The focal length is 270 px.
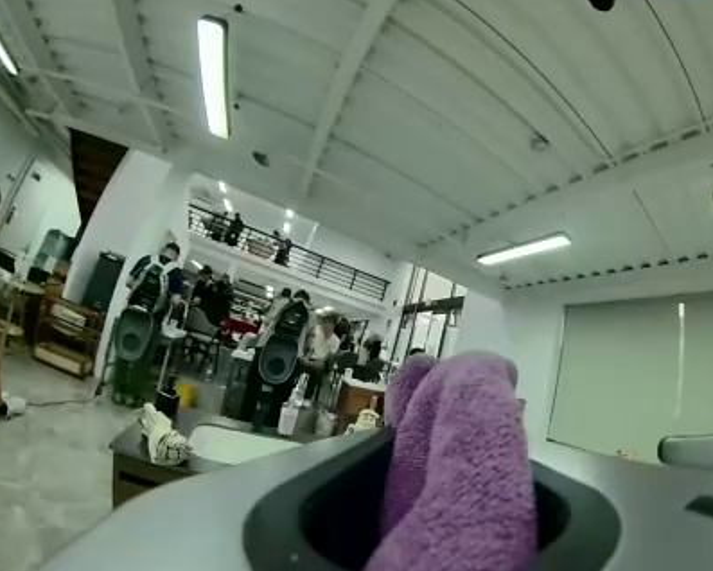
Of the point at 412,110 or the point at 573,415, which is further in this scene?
the point at 573,415

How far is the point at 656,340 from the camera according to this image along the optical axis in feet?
6.85

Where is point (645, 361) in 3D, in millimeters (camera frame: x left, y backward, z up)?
(-3558, -2141, -952)

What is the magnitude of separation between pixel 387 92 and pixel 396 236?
2248 mm

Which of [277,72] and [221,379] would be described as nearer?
[277,72]

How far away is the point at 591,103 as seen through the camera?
1.10 m

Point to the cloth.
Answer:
(457, 530)

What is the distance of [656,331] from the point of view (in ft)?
6.95

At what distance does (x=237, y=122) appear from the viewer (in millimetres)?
2546

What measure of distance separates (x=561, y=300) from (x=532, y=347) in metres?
0.89

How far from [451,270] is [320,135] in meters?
2.85

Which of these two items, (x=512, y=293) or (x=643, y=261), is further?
(x=512, y=293)

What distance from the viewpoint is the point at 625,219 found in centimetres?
177.8

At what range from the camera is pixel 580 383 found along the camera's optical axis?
2.87m

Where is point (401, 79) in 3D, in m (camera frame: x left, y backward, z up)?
(-0.240, -1.595, 1.394)

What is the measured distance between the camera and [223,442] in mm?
819

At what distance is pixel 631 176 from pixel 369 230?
302.8 centimetres

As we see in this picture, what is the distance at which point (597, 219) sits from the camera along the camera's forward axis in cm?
198.0
